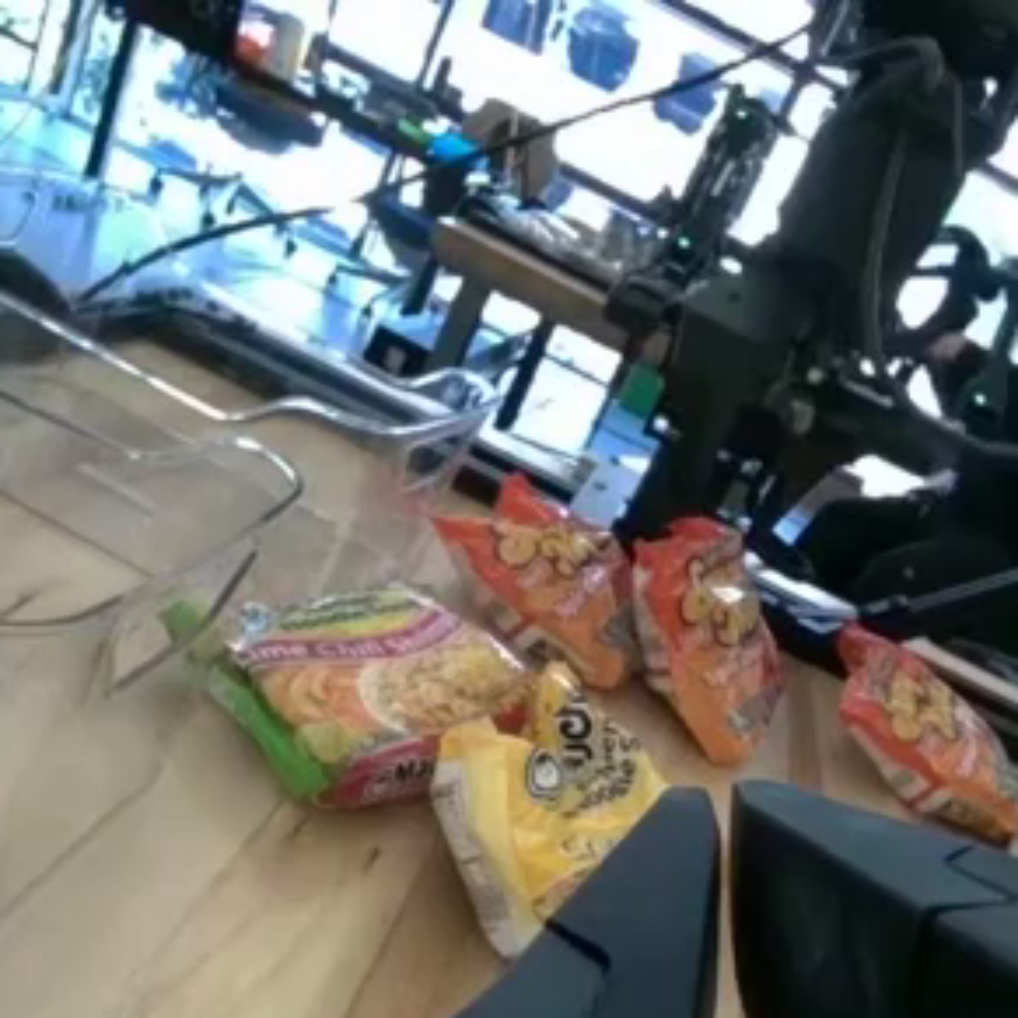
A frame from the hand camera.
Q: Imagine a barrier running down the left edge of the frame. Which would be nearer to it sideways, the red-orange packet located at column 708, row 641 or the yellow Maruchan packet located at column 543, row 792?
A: the yellow Maruchan packet
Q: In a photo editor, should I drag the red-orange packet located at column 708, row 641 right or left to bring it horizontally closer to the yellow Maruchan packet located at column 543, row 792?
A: left
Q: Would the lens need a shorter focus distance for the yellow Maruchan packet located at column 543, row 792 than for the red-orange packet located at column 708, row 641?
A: yes
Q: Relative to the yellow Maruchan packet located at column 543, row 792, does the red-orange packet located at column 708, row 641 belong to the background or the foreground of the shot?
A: the background
